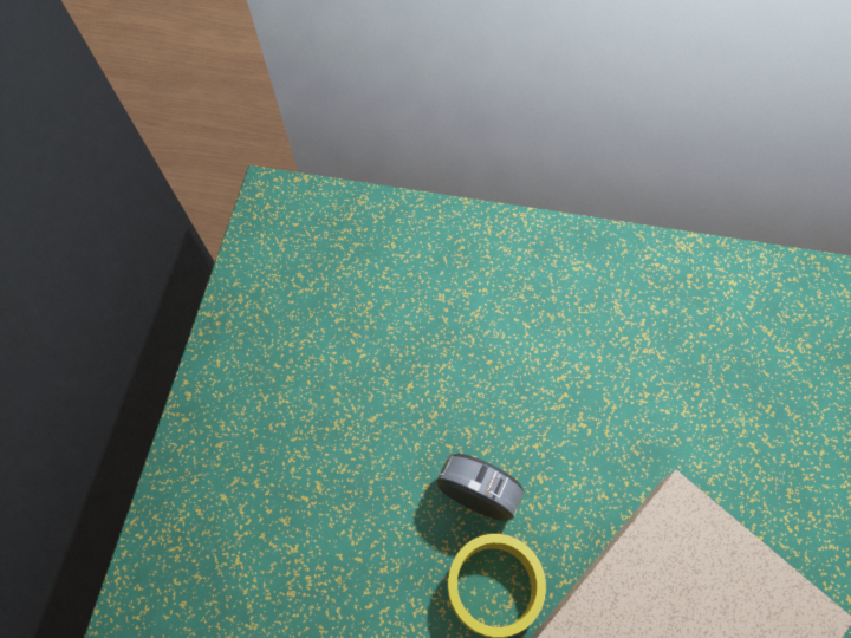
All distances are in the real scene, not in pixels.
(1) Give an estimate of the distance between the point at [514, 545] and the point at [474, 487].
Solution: 73 mm
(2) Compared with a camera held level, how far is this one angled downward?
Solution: 66°
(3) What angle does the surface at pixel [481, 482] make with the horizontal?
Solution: 2°
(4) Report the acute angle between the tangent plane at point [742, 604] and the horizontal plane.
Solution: 0°
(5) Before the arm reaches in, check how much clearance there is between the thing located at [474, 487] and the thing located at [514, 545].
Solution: 15 mm
